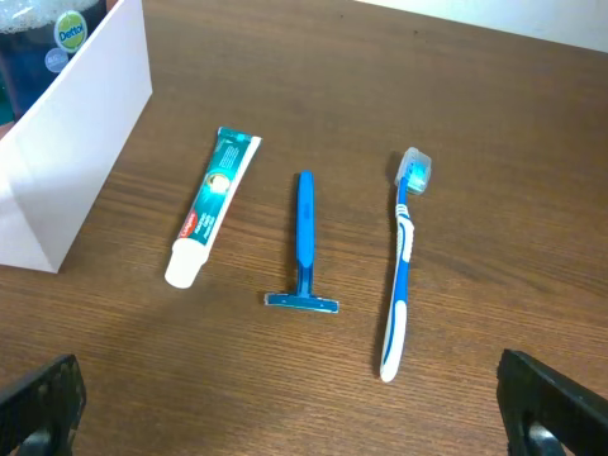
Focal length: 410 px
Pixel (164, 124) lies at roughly 325 millimetres from the camera.
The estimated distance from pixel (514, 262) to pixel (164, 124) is 285 millimetres.
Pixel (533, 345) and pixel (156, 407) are 222 millimetres apart.
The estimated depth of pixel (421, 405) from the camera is 222 millimetres.
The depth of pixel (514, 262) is 299 millimetres.
